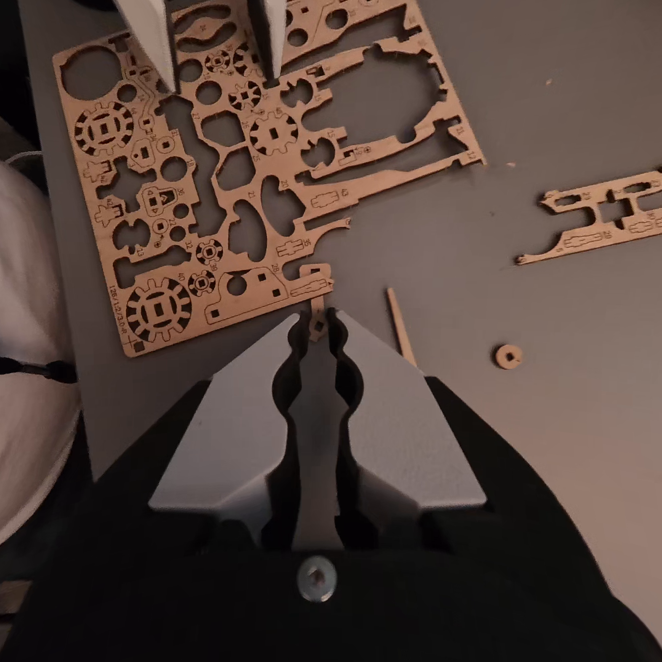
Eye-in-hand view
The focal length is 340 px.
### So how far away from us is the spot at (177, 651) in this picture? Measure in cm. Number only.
4

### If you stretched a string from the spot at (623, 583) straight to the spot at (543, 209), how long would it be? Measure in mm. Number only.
161

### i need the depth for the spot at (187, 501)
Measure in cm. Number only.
6

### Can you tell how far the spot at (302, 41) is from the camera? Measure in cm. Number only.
18

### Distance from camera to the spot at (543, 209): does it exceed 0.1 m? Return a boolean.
True

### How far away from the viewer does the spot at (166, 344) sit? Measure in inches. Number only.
6

